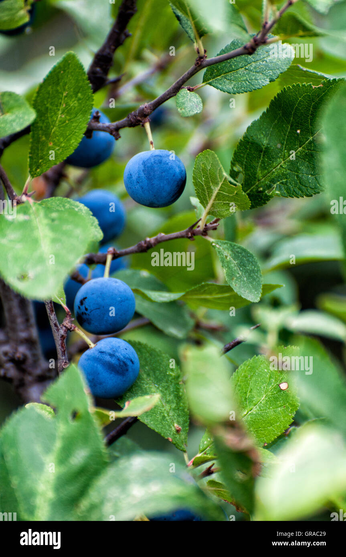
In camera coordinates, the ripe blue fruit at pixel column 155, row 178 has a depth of 125 mm.
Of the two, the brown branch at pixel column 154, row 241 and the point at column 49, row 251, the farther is the brown branch at pixel column 154, row 241.
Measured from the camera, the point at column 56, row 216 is 111 mm away.
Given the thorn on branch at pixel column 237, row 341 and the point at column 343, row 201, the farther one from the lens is the thorn on branch at pixel column 237, row 341.
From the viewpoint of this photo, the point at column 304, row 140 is 124 mm away.
